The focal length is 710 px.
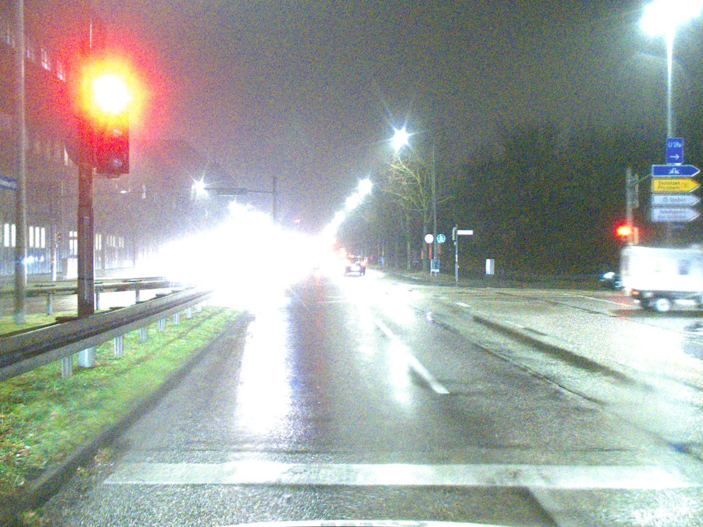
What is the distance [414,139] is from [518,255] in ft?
43.8

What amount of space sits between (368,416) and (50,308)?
412 inches

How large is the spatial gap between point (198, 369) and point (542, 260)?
49265mm

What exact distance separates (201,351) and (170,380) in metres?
2.47

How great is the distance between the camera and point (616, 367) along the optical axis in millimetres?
10291

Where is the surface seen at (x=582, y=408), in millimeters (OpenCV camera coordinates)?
(2435, 1456, 7542)

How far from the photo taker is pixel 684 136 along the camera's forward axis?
26.2 metres

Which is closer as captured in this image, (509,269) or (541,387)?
(541,387)

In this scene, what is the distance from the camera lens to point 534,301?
78.4 ft

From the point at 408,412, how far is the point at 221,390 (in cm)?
251

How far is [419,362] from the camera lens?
10567mm

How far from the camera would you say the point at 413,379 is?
361 inches

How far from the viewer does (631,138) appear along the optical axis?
26.4 metres

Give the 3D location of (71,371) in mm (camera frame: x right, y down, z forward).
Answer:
(-2941, 1081, 7404)

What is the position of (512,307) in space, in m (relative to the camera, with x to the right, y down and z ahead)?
(4.64, 1.20, 20.63)

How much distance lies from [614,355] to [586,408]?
426cm

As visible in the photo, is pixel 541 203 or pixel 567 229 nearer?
pixel 567 229

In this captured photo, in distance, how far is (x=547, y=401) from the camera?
7876mm

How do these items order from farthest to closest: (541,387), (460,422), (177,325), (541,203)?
(541,203) > (177,325) > (541,387) > (460,422)

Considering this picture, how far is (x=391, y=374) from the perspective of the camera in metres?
9.66

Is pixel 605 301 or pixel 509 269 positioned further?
pixel 509 269

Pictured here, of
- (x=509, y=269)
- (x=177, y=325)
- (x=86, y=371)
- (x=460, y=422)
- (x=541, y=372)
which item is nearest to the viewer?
(x=460, y=422)

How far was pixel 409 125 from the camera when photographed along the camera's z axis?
2309 inches
